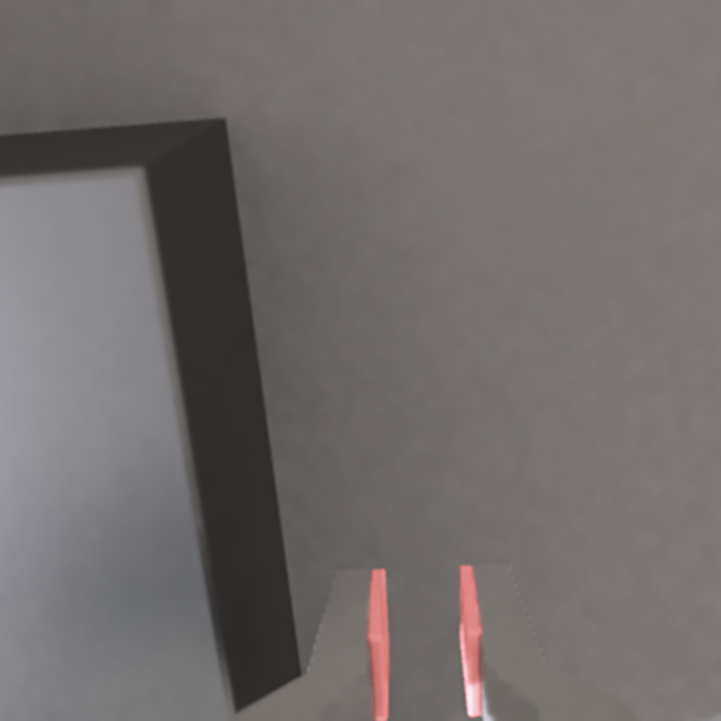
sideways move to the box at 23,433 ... left: 47 mm
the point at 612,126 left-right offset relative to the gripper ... right: 32 mm
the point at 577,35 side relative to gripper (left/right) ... right
